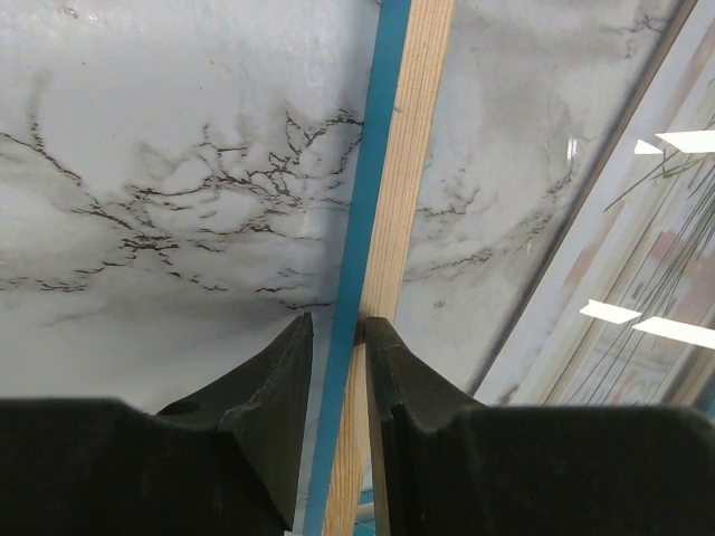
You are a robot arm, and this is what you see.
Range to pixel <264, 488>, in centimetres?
In camera coordinates, pixel <264, 488> has a depth of 7.5 centimetres.
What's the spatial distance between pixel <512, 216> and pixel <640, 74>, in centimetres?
As the crow flies, pixel <512, 216> to pixel <640, 74> is 8.4 centimetres.
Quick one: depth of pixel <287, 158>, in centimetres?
Looking through the camera, pixel <287, 158> is about 13.9 centimetres away.
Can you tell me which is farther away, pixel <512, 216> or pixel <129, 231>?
Seen from the camera, of pixel <512, 216> and pixel <129, 231> the further one is pixel <512, 216>.
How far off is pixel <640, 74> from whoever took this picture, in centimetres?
Measured from the camera, pixel <640, 74> is 18.7 centimetres away.
